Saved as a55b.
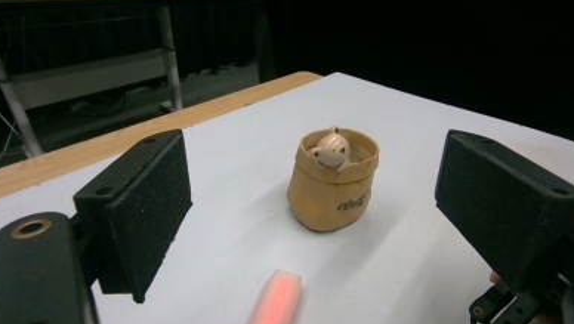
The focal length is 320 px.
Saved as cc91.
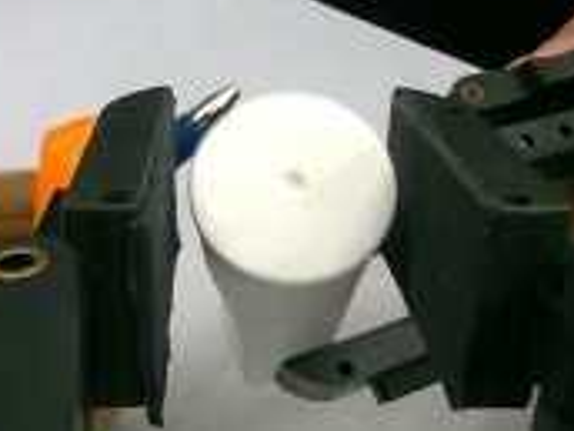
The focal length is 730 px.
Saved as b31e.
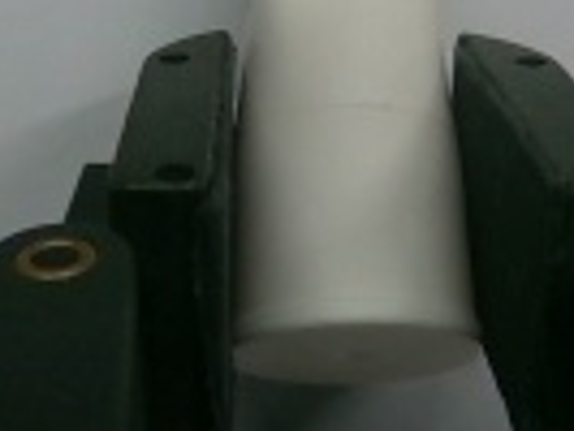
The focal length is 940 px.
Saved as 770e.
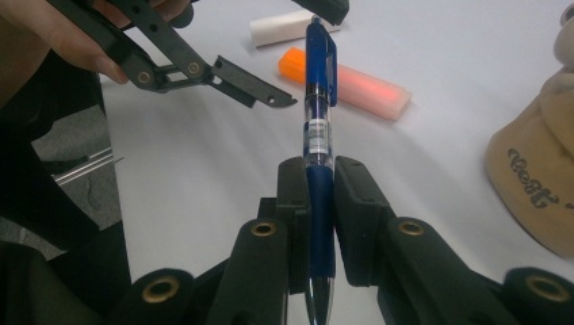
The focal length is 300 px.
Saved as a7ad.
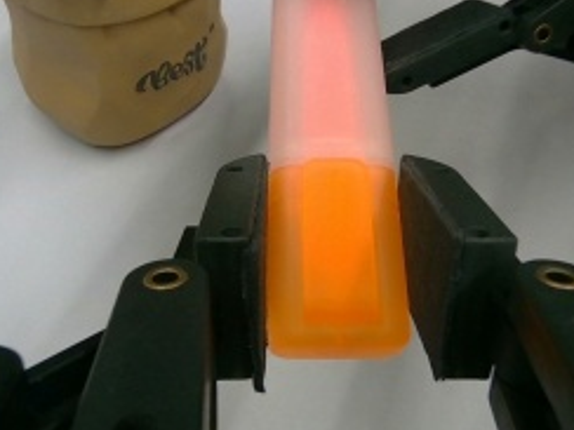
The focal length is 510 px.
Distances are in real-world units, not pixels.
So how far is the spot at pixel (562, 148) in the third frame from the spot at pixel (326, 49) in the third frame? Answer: approximately 2.5 cm
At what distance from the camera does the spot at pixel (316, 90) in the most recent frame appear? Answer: approximately 9.9 cm
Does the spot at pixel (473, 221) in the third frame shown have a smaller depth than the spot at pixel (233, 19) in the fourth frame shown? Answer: yes
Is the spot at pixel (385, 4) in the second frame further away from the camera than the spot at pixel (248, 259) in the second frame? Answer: yes
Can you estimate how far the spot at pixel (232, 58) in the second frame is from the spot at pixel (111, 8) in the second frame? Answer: approximately 9.6 cm
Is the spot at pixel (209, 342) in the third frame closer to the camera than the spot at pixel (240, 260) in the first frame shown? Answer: yes
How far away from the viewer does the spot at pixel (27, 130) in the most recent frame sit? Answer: approximately 21.6 cm
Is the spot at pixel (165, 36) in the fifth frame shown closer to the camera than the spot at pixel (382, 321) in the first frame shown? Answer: yes
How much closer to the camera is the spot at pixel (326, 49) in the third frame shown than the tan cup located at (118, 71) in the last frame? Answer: 9.2 cm
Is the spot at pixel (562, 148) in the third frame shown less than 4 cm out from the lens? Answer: no
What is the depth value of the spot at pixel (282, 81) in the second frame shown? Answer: approximately 45.6 cm
